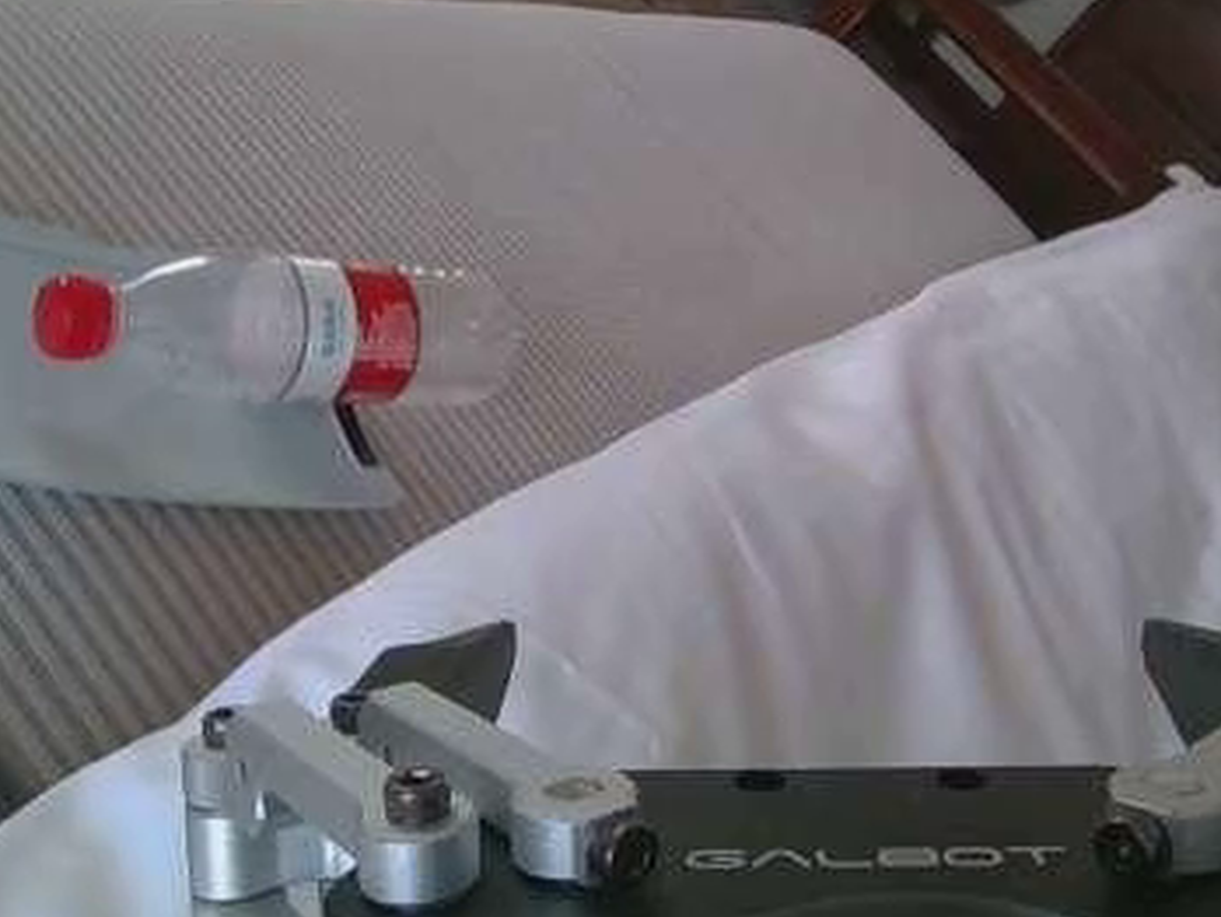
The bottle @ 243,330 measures 2.3 inches across.
